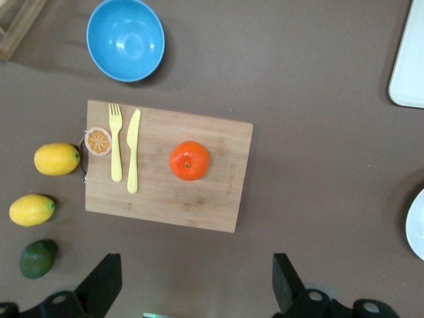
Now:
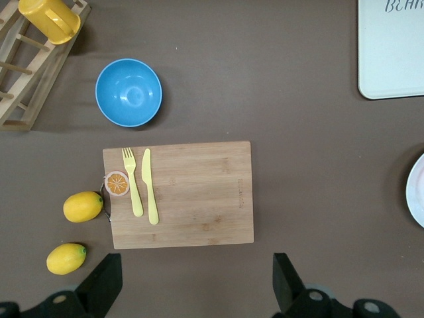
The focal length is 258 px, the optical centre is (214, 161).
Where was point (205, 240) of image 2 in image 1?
[183, 220]
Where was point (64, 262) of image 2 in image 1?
[28, 214]
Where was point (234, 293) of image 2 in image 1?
[203, 278]
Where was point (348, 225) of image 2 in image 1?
[337, 234]
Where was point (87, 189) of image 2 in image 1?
[64, 141]
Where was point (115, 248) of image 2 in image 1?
[87, 209]
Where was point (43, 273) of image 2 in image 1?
[4, 221]
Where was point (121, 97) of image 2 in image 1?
[117, 44]
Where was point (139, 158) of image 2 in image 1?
[127, 118]
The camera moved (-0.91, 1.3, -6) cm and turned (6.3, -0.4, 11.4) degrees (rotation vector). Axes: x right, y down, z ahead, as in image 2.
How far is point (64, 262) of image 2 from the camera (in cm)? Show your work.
Match in image 1: (28, 214)
Lens distortion: small
Corrected for the turn = (28, 214) rotated by (-6.3, 0.4, -11.4) degrees = (41, 281)
Shift in x = 41 − 64 = -23 px
Pixels from centre = 41 − 214 = -173 px
Depth = (focal length × move right − pixels from centre × move ahead) / shift = (258 × (-0.91) − (-173) × (-6)) / (-23) = (-234.78 − 1038) / (-23) = -1272.78 / (-23) = 55.3 cm
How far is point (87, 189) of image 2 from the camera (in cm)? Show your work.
Match in image 1: (64, 141)
Lens distortion: small
Corrected for the turn = (64, 141) rotated by (-6.3, 0.4, -11.4) degrees = (68, 199)
Shift in x = 68 − 87 = -19 px
Pixels from centre = 68 − 214 = -146 px
Depth = (focal length × move right − pixels from centre × move ahead) / shift = (258 × (-0.91) − (-146) × (-6)) / (-19) = (-234.78 − 876) / (-19) = -1110.78 / (-19) = 58.5 cm
